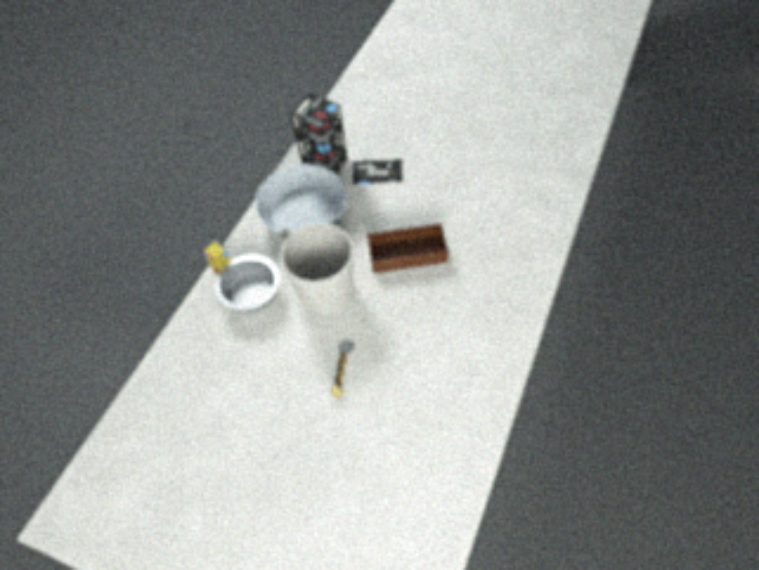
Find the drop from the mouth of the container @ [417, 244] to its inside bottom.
1.1 in.
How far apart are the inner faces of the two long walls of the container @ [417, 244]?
2.0 in.
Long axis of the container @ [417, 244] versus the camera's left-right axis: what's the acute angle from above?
8°.
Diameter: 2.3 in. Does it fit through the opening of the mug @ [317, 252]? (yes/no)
Yes.
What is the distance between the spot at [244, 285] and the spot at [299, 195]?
7.2 in.
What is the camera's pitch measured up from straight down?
32°.
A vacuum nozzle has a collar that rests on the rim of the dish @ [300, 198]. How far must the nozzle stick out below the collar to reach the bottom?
1.4 in.
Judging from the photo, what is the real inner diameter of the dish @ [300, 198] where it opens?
5.4 in.
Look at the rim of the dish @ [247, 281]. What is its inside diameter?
3.1 in.
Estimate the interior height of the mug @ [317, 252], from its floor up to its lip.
3.6 in.
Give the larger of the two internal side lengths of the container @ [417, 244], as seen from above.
4.4 in.
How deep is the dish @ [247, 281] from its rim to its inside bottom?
1.2 in.
